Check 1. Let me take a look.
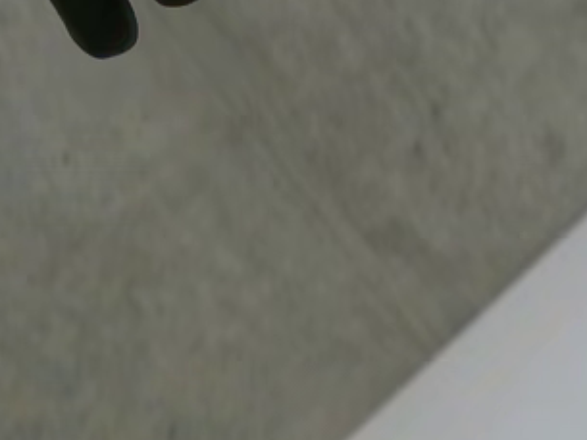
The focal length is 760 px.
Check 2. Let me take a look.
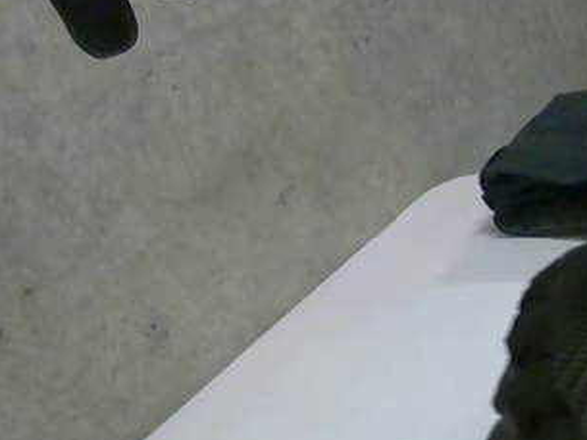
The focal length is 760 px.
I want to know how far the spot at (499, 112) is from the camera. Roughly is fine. 1112 mm
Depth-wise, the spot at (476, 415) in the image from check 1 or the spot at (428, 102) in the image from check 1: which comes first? the spot at (476, 415) in the image from check 1
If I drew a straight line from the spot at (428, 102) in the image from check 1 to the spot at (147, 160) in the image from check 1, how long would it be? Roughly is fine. 247 mm
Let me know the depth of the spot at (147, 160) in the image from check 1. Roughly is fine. 616 mm
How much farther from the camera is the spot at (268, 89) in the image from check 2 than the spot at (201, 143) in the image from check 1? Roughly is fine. 217 mm
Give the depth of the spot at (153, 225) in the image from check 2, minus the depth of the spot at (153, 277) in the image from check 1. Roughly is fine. 127 mm
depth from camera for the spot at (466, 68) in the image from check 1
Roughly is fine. 677 mm
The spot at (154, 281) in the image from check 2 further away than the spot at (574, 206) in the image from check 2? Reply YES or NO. YES
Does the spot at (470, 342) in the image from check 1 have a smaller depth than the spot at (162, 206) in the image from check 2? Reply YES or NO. YES
